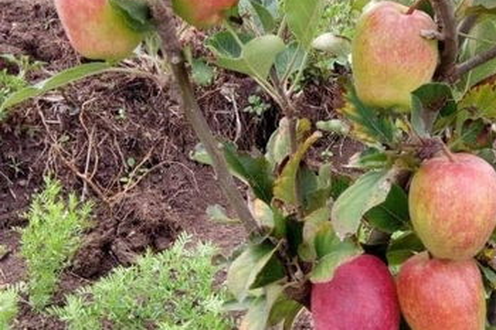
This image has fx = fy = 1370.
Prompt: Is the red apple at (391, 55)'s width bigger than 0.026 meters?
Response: Yes.

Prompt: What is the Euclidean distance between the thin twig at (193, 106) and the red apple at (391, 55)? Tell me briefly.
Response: Straight line: 0.158 meters.

